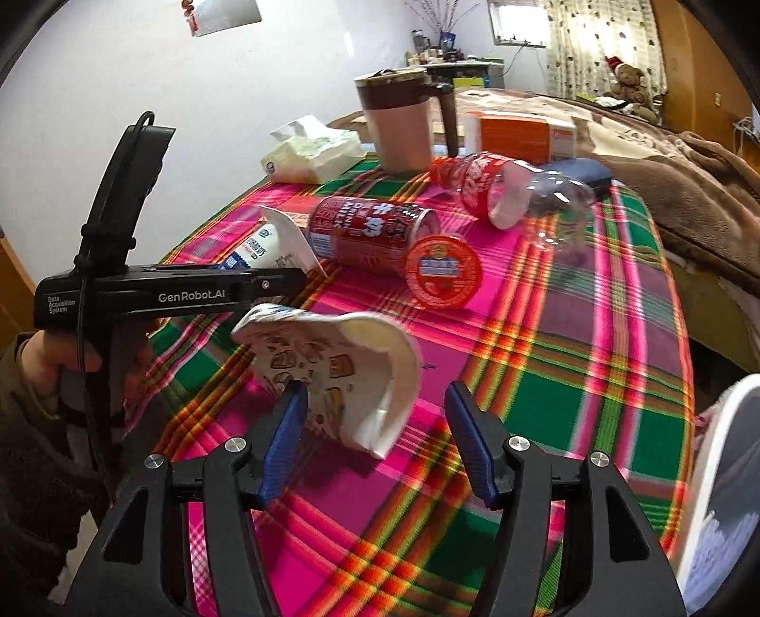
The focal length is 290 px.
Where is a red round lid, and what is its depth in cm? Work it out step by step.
Pixel: (444, 273)
Opposite edges: (405, 271), (481, 271)
Size in pixels = 481 - 405 = 76 px
True size ≈ 4.5 cm
Depth = focal length * true size / size in pixels = 290 * 4.5 / 76 = 17.2 cm
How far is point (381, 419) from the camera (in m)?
0.113
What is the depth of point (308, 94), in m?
1.259
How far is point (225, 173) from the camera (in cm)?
112.9
